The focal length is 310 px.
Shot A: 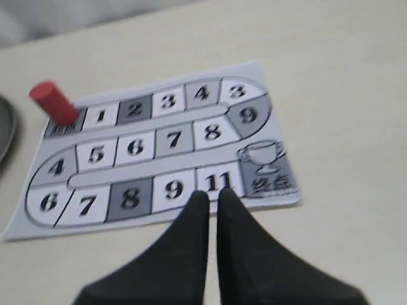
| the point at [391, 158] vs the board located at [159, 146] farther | the board located at [159, 146] |
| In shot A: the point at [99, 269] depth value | 28.1 centimeters |
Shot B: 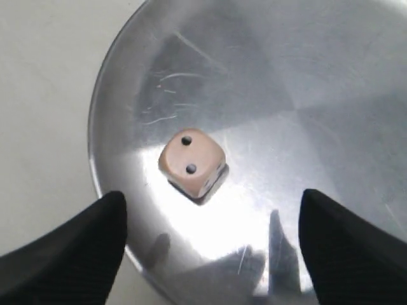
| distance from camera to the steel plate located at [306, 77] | 20.9 centimeters |
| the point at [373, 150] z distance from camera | 18.9 centimeters |
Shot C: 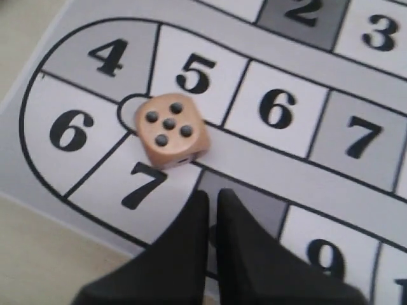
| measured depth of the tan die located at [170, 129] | 13.7 centimeters |
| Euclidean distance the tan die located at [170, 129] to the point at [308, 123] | 7.8 centimeters |
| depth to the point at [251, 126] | 16.7 centimeters |
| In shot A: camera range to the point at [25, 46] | 59.3 centimeters |
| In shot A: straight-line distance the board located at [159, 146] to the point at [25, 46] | 41.1 centimeters |
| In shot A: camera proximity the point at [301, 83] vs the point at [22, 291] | the point at [22, 291] |
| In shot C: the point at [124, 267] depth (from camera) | 6.7 centimeters |
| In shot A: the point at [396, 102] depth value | 33.1 centimeters |
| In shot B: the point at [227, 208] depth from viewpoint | 18.2 centimeters |
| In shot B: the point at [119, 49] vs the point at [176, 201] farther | the point at [119, 49] |
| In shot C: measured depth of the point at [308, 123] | 16.9 centimeters |
